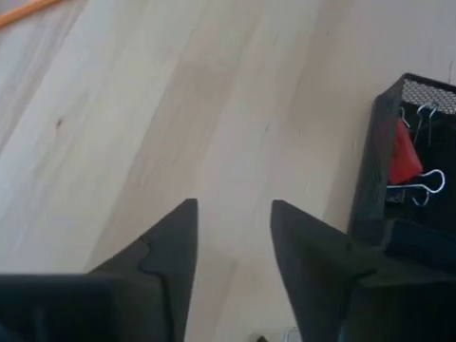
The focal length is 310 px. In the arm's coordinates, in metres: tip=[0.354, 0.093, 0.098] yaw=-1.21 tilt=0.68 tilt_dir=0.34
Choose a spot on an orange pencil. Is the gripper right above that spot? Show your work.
Orange pencil: at (2, 20)
Going straight down, the gripper lands at: (215, 249)
Offset right in the image ~ -0.167 m
Offset up in the image ~ 0.171 m
Image right, in the arm's axes = (cos(yaw), sin(yaw)) = (cos(-1.21), sin(-1.21)) = (0.353, -0.936)
Image up, in the arm's axes = (-sin(yaw), cos(yaw)) = (0.936, 0.353)
Move = offset right * image right + offset up * image up = -0.167 * (0.353, -0.936) + 0.171 * (0.936, 0.353) = (0.101, 0.217) m
New position = tip + move = (0.354, 0.093) + (0.101, 0.217) = (0.455, 0.310) m
Distance to move = sqrt(0.101**2 + 0.217**2) = 0.239 m
Lined up (within 0.02 m)? 0.239 >= 0.02, so no
